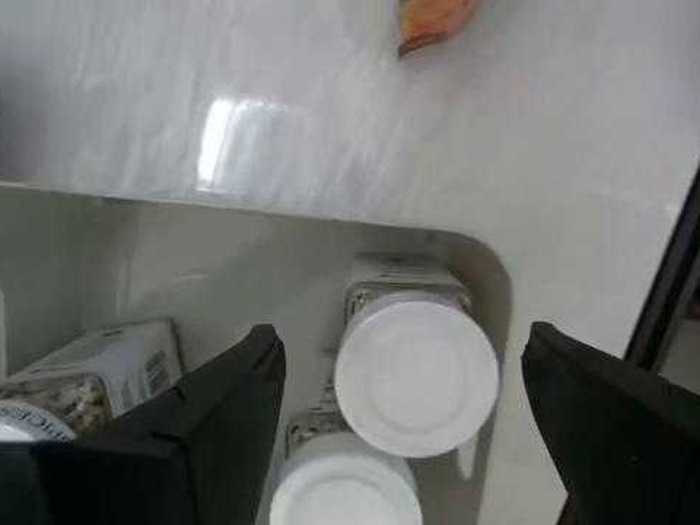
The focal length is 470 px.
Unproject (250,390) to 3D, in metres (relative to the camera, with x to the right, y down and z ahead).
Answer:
(-0.017, 0.022, 0.080)

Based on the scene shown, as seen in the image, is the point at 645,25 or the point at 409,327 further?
the point at 645,25

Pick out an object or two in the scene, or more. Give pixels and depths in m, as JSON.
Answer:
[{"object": "white tray", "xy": [64, 232], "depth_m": 0.224}]

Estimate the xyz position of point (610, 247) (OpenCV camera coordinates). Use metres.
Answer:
(0.133, -0.008, 0.238)

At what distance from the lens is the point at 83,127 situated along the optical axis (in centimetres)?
23.1

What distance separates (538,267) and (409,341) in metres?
0.139

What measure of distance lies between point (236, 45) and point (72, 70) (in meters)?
0.080

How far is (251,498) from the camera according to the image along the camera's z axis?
0.273ft

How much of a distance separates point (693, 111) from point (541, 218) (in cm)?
8.9

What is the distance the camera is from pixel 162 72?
226mm

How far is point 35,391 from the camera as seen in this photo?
160mm

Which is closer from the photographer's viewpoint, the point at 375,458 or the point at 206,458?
the point at 206,458

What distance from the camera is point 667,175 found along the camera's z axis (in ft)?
0.761

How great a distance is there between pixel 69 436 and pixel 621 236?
9.97 inches

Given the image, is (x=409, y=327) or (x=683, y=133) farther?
(x=683, y=133)

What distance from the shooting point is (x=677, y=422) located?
0.061 meters

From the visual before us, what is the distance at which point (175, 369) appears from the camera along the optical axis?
231 mm

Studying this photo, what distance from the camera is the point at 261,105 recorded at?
0.749 ft
